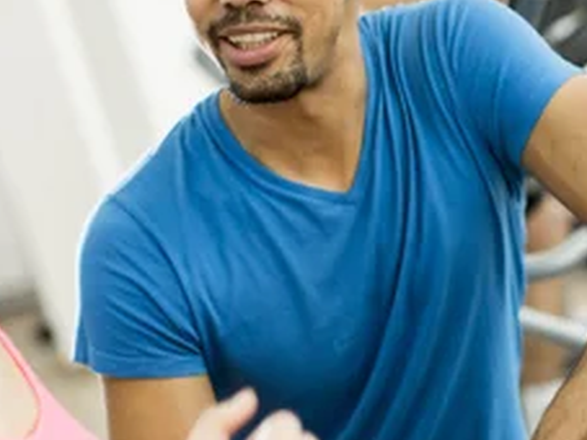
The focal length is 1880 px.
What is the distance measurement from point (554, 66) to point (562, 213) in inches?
82.2

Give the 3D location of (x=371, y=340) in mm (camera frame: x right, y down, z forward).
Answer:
(67, 104, 1628)

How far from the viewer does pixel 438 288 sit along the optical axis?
1.62m

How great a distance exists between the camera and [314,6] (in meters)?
1.61

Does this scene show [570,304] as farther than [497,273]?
Yes

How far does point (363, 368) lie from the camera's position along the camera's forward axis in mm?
1636

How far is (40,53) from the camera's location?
4.74 meters

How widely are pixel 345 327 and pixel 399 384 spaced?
0.24 ft

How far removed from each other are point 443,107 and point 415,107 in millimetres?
26

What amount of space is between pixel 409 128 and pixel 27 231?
11.1 feet

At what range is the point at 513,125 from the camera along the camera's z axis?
1631 mm

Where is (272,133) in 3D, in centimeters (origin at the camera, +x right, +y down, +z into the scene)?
(-2, -8, 164)

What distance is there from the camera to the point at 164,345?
157 centimetres

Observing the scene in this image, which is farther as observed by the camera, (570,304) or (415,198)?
(570,304)

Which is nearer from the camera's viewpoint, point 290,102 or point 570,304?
point 290,102

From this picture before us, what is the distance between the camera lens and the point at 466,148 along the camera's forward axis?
1.65 meters

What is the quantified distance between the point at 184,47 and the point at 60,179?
1.55ft

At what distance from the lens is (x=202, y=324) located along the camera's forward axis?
1591 millimetres

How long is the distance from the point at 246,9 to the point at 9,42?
129 inches

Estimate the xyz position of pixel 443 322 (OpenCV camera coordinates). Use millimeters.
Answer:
(130, 88, 1623)

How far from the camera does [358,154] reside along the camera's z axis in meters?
1.66
